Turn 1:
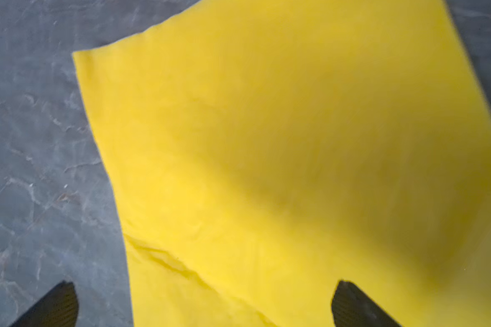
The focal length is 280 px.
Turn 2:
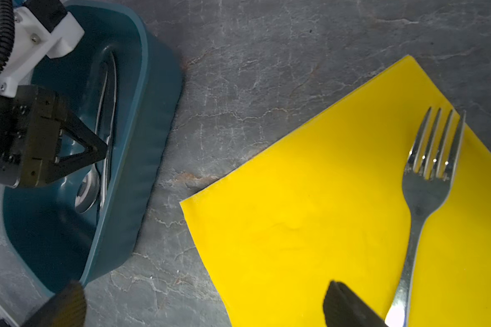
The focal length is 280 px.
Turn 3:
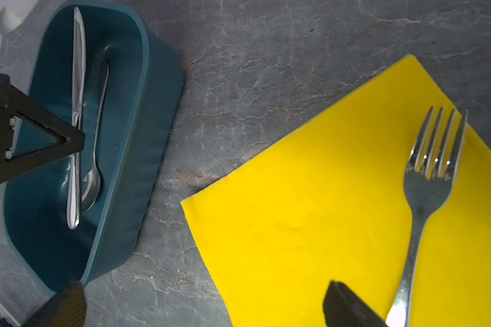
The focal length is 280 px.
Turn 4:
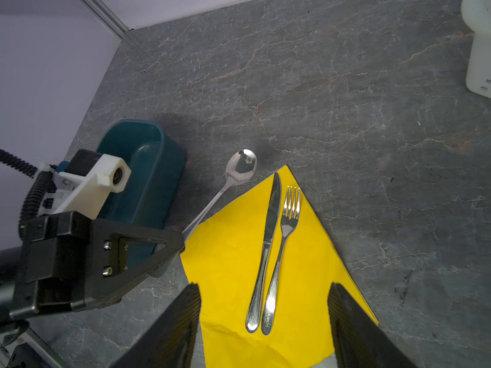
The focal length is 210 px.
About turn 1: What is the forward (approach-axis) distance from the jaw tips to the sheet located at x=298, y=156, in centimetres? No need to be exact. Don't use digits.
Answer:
Seven centimetres.
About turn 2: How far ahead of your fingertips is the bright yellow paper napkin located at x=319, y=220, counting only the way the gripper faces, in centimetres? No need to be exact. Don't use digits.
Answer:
Nine centimetres.
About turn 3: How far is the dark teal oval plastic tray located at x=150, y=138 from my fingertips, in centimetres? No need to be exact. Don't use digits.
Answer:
Seventeen centimetres.
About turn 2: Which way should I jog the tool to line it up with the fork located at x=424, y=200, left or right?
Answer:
Right.
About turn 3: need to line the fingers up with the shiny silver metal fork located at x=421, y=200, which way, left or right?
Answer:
Right.
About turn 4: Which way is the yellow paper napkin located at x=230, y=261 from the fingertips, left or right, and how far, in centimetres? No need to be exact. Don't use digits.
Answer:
Four centimetres to the left.
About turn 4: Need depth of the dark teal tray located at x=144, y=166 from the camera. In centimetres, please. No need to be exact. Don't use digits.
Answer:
Forty-one centimetres.
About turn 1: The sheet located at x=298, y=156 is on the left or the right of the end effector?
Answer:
Right.
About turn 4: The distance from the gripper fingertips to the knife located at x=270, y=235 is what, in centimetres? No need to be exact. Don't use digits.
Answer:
Eighteen centimetres.
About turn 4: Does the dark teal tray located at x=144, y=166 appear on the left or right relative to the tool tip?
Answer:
Left.
